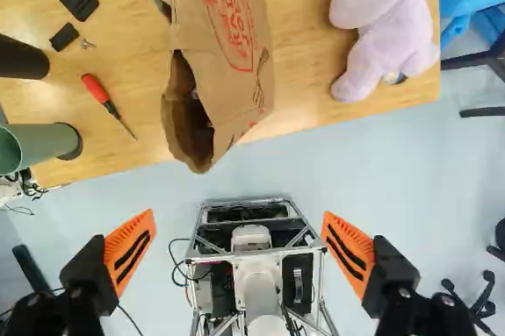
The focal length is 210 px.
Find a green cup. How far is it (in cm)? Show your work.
Pixel: (4, 149)
Opposite edges: (26, 125), (26, 167)
Size in the image = 167 - 125 = 42 px
Real size ≈ 7.7 cm
Depth = focal length × real size / size in the image = 210 × 7.7 / 42 = 38.5 cm
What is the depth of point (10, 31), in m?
0.43
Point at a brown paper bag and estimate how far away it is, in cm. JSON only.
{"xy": [217, 96], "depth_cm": 23.0}
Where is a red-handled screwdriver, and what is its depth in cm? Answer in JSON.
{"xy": [90, 81], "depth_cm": 45.4}
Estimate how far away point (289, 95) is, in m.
0.51
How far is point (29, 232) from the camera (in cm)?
133.9
